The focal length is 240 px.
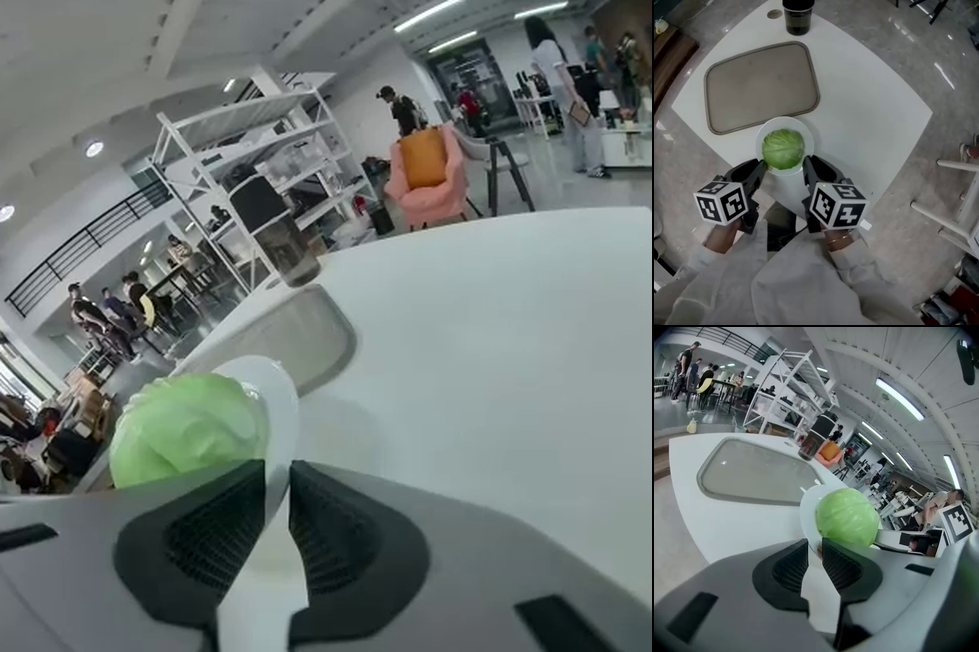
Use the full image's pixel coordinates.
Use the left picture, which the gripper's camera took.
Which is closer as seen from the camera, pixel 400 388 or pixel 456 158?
pixel 400 388

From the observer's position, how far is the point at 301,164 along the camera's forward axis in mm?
2065

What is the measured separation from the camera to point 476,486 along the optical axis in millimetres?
115

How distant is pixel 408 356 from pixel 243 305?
48.5cm

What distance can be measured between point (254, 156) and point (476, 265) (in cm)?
237.1

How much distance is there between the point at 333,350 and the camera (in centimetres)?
26.1

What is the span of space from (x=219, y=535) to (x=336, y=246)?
2.566 m

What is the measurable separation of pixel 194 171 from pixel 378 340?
2017 mm

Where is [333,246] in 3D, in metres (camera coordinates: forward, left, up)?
(2.495, -0.096, 0.832)

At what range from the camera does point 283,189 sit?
1919mm

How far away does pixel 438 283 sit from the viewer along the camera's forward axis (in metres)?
0.281

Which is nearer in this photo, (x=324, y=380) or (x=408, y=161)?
(x=324, y=380)

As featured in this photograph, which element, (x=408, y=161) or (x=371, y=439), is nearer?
(x=371, y=439)

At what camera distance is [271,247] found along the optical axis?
441 mm

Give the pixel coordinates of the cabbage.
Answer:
(184,425)

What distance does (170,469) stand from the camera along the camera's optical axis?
91 mm

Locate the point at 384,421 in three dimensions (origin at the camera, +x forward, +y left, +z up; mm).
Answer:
(178, -47, -72)

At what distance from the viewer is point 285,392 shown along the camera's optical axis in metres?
0.134
